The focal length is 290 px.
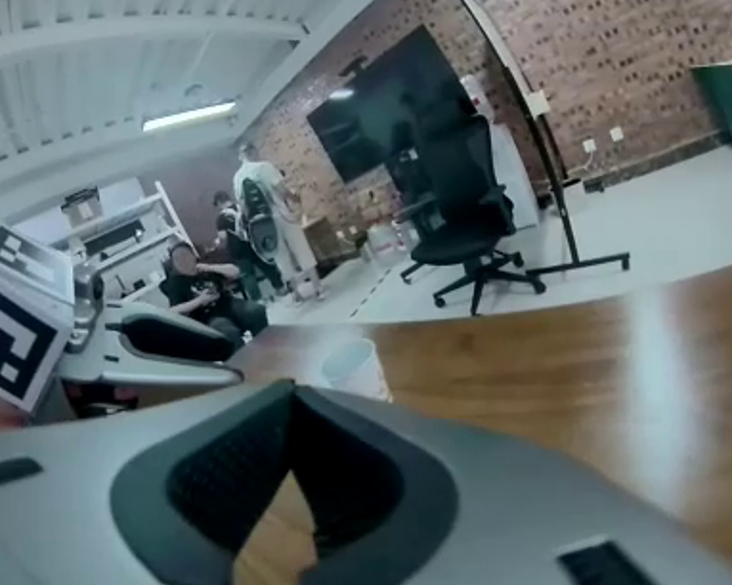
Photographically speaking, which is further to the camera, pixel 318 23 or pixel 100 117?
pixel 318 23

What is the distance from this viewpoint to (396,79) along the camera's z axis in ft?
5.605

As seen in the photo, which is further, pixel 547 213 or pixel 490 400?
pixel 547 213

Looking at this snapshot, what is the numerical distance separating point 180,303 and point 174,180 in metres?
3.255

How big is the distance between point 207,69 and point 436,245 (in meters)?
3.002

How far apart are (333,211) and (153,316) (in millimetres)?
3597

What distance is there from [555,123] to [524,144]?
0.311 m

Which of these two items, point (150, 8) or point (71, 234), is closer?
point (150, 8)

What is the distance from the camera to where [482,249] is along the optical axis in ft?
4.700

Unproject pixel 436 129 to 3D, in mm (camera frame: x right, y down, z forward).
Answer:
(491, -1006, 1671)

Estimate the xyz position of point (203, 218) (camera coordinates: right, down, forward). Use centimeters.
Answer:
(-269.5, -117.6, 419.5)

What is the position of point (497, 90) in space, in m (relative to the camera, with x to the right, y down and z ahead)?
(1.209, -1.614, 2.062)

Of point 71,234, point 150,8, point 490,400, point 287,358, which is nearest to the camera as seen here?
point 490,400

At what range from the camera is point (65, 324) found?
92mm

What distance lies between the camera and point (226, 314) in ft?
6.616

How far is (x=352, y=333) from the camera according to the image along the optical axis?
58.9 cm

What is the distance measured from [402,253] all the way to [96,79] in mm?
3324

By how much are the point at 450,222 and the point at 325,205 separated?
6.971 feet

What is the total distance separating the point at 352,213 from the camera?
3.496m

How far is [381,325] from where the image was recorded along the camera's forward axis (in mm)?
569

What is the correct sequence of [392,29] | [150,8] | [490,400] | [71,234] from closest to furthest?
[490,400] → [150,8] → [71,234] → [392,29]

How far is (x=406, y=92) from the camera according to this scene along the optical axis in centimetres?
174.2

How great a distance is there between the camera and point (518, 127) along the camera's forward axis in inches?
85.48
